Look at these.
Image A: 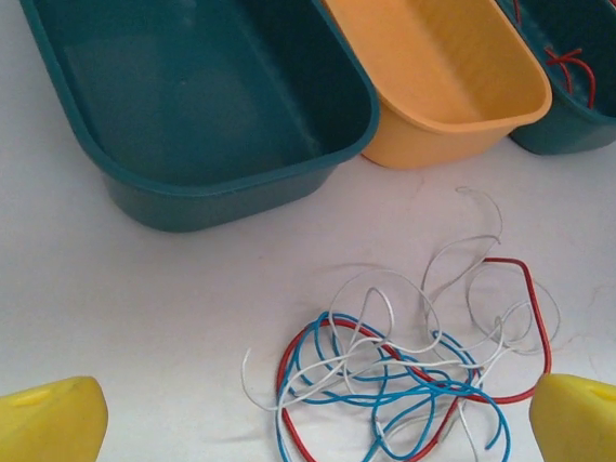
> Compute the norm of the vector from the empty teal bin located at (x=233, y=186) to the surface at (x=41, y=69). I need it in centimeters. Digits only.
16.9
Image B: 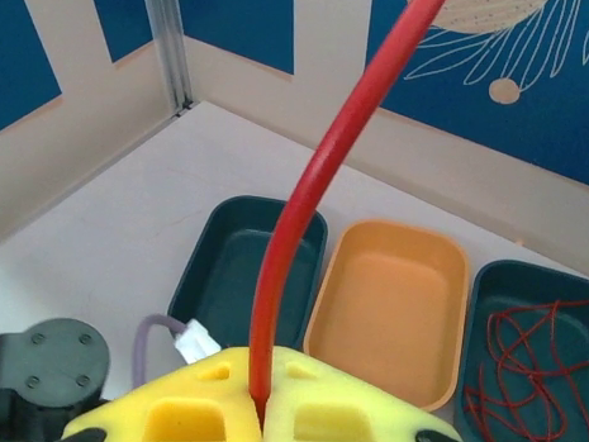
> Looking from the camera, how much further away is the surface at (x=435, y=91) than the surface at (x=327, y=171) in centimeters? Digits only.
61.1
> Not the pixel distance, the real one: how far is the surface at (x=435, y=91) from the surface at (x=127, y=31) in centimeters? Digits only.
52.6
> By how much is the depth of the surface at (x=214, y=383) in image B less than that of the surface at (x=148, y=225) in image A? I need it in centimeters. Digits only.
15.1
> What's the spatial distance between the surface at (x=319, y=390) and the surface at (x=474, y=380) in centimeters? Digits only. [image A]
10.3
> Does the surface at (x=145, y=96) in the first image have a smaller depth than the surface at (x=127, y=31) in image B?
Yes
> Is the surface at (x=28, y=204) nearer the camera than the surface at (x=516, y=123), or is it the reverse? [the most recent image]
surface at (x=516, y=123)
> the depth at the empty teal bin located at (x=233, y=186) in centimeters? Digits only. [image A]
19.4
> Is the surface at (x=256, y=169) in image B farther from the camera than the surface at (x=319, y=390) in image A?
Yes
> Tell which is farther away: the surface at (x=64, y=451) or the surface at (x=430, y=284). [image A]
surface at (x=430, y=284)
